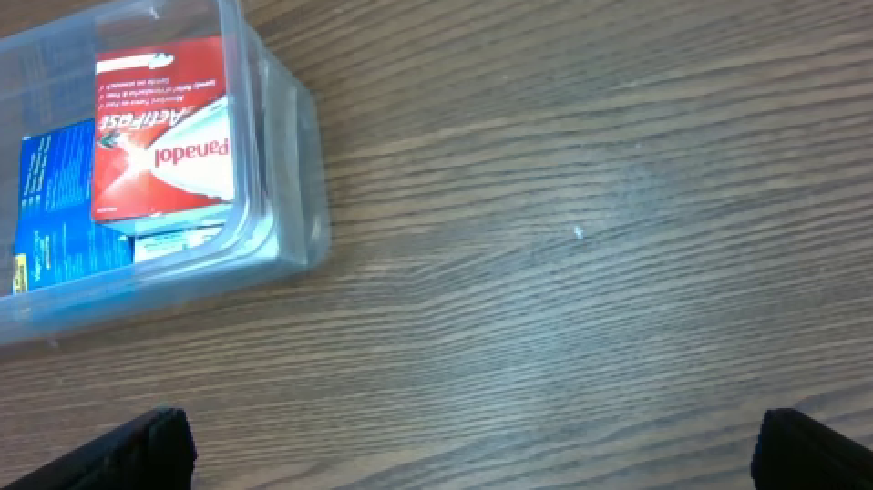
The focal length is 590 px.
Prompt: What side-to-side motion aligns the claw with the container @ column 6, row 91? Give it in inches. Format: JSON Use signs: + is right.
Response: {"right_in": -9.8}

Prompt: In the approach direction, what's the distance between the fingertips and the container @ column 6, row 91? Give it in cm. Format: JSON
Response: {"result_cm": 24.3}

